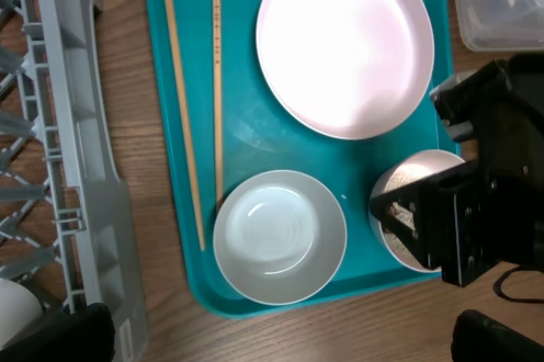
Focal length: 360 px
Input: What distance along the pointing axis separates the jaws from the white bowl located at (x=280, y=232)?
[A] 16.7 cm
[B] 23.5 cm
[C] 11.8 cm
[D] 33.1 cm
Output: [B]
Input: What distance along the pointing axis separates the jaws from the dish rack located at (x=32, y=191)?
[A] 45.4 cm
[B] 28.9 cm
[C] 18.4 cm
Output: [C]
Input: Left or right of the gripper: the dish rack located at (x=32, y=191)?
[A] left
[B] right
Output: [A]
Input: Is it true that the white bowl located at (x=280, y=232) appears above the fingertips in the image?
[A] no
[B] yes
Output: [B]
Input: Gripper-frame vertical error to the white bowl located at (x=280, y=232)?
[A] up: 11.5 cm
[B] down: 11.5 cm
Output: [B]
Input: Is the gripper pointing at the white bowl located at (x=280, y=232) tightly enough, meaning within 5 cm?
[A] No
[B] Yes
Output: [A]
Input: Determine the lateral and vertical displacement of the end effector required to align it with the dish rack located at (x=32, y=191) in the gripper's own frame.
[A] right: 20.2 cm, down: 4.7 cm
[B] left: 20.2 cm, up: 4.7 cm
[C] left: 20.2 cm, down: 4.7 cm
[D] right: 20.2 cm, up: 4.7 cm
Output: [C]
